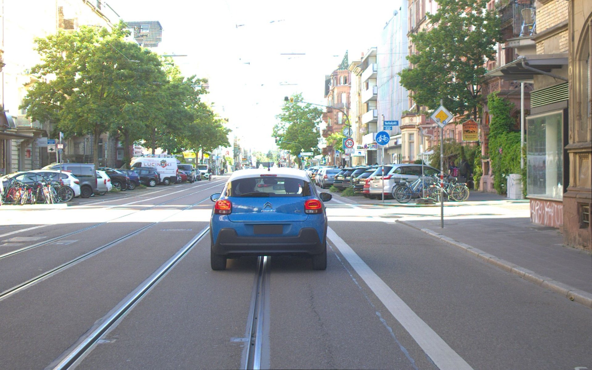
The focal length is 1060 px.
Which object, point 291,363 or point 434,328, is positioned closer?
point 291,363

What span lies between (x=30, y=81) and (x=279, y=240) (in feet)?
199

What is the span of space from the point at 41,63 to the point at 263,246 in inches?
2406

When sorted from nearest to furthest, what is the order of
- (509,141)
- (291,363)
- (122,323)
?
1. (291,363)
2. (122,323)
3. (509,141)

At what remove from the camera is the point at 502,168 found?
48319mm

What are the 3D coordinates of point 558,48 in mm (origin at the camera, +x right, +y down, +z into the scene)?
(6270, -3119, 25073)

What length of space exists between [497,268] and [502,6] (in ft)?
151

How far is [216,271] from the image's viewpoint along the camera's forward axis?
49.4 ft

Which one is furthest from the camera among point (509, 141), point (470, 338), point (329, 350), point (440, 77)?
point (440, 77)

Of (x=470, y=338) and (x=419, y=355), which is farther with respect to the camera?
(x=470, y=338)

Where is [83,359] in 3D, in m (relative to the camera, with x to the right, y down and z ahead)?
(-1.69, 1.42, 8.48)

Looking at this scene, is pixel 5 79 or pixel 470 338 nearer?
pixel 470 338

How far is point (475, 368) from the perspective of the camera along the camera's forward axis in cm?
815

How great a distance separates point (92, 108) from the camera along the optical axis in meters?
59.4

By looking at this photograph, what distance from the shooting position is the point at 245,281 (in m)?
13.9

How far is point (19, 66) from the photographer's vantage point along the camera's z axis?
6960 centimetres

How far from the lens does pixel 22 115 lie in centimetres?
7116

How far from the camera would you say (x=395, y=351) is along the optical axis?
28.7 feet

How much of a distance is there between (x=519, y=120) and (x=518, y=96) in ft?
3.86

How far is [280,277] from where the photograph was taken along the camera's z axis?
47.4 ft

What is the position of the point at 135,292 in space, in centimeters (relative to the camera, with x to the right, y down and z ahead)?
(-191, 133, 1268)

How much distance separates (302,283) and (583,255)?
6161 millimetres

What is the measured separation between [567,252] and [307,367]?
11.2m
